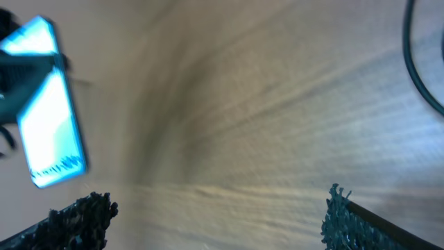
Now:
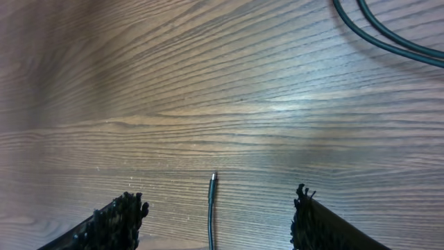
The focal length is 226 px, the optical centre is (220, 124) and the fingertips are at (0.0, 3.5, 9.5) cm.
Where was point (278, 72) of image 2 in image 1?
[353, 158]
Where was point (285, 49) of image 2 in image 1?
[360, 132]
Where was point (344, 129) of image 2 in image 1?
out of view
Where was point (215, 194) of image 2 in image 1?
out of view
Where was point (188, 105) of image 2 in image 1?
[259, 183]
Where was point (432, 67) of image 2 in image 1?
out of view
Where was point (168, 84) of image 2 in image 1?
[241, 159]
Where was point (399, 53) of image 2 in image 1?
out of view
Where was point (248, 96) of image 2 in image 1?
[319, 181]
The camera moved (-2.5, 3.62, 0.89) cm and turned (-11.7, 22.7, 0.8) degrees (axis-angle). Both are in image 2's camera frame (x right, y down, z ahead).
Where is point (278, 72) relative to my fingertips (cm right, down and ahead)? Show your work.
Same point in image 1: (353, 158)
Lens distortion: small
Corrected for the turn = (353, 158) rotated by (11.7, -22.7, -0.8) degrees = (250, 109)
Shift in y = 109 - 72 = 37 px
Pixels from centre = 109 - 124 = -15 px
Depth = (focal length * move down - pixels from centre * move ahead) / shift = (226 * 3.62 - (-15) * 0.89) / 37 = (818.12 - (-13.35)) / 37 = 831.47 / 37 = 22.5 cm
Right of the camera = (x - centre x) * depth / focal length = (278 - 220) * 22.5 / 226 = 5.8 cm
Down from the camera = (y - centre y) * depth / focal length = (72 - 124) * 22.5 / 226 = -5.2 cm
Offset = (right, down, depth) - fingertips = (5.8, -5.2, 22.5) - (0.0, 3.5, 9.5) = (5.8, -8.7, 13.0) cm
Would closing now pinch that exact spot? no
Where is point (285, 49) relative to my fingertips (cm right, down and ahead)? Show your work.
Same point in image 1: (360, 132)
Lens distortion: small
Corrected for the turn = (360, 132) rotated by (11.7, -22.7, -0.8) degrees = (257, 86)
Shift in y = 86 - 49 = 37 px
Pixels from centre = 86 - 124 = -38 px
Depth = (focal length * move down - pixels from centre * move ahead) / shift = (226 * 3.62 - (-38) * 0.89) / 37 = (818.12 - (-33.82)) / 37 = 851.94 / 37 = 23.0 cm
Right of the camera = (x - centre x) * depth / focal length = (285 - 220) * 23.0 / 226 = 6.6 cm
Down from the camera = (y - centre y) * depth / focal length = (49 - 124) * 23.0 / 226 = -7.6 cm
Offset = (right, down, depth) - fingertips = (6.6, -7.6, 23.0) - (0.0, 3.5, 9.5) = (6.6, -11.1, 13.5) cm
Would closing now pinch that exact spot? no
